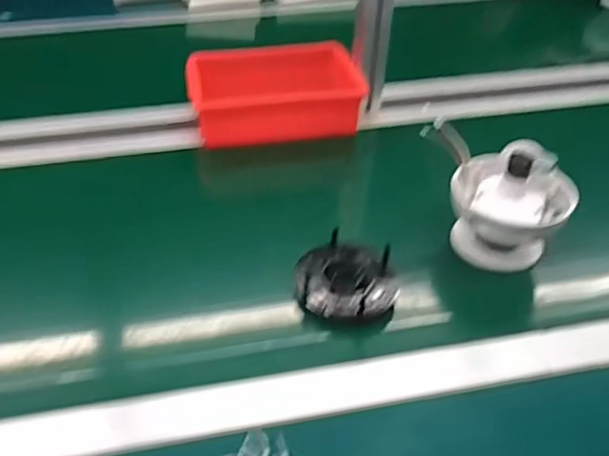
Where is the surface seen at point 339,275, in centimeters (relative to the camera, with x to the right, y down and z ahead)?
(3.4, 4.7, 56.2)

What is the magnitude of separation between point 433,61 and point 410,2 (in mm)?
294

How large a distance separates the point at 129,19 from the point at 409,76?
0.863 metres

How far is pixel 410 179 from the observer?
0.899 meters

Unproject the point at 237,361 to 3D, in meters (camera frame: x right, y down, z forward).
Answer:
(-0.066, 0.130, 0.541)

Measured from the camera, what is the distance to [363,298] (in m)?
0.532

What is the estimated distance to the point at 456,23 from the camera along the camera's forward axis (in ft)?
5.050

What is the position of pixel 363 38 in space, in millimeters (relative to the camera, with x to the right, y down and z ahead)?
(81, -266, 774)

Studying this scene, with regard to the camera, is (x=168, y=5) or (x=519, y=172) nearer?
(x=519, y=172)

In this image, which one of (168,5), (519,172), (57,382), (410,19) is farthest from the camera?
(410,19)

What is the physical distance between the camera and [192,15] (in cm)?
118.4

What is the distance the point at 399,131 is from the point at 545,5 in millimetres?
730

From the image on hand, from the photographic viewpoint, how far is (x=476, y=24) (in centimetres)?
149.9

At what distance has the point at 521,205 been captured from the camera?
1.911 ft

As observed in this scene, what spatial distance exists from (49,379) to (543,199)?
1.677 ft

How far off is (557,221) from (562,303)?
0.101 metres

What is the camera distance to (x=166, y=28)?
1.217 metres

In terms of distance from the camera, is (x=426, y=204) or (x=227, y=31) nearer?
(x=426, y=204)

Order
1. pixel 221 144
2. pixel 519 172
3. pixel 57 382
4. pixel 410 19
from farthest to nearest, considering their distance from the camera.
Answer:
1. pixel 410 19
2. pixel 221 144
3. pixel 519 172
4. pixel 57 382

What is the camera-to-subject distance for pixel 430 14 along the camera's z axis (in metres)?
1.575

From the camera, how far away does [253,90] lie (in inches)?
30.68

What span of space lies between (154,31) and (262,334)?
3.083ft

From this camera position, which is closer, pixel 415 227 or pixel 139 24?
pixel 415 227
